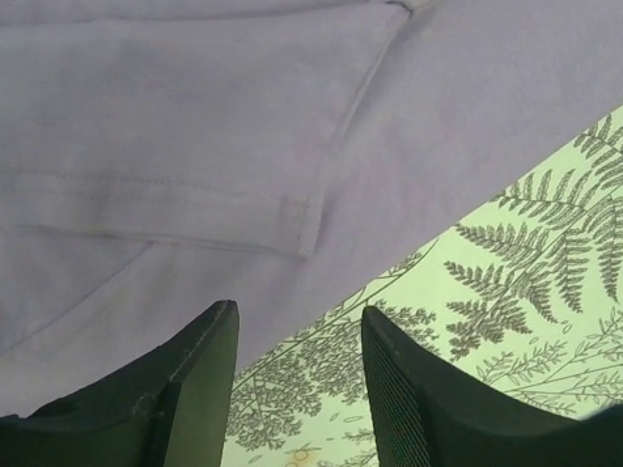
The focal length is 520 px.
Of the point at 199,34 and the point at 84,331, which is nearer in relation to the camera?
the point at 199,34

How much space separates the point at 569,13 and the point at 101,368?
232 mm

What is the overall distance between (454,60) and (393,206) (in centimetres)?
5.8

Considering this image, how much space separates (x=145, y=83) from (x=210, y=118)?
2.4cm

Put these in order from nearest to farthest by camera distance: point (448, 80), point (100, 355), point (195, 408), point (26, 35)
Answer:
point (195, 408), point (26, 35), point (448, 80), point (100, 355)

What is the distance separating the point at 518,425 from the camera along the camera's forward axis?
0.07 meters

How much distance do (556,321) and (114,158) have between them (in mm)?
208

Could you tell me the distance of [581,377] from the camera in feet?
0.85

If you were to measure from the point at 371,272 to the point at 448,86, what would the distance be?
0.260 ft

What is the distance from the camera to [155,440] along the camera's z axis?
6.9cm

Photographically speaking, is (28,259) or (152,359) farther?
(28,259)

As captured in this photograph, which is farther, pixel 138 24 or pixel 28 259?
pixel 28 259

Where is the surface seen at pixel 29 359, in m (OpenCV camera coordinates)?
(-0.119, 0.053, 0.211)

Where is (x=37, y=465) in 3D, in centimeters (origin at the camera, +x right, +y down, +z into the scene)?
(-2.4, 2.1, 4.4)

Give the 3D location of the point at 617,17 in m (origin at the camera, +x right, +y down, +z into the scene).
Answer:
(0.112, -0.079, 0.191)

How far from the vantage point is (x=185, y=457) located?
0.09 metres

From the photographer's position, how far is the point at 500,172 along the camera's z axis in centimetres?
20.9

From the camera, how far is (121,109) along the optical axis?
17.8 centimetres

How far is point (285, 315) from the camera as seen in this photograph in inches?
8.67

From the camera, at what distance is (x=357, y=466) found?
0.26 metres

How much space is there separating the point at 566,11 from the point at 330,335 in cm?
15.5

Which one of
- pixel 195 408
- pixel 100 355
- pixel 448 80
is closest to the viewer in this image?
pixel 195 408

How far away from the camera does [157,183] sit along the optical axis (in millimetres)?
190
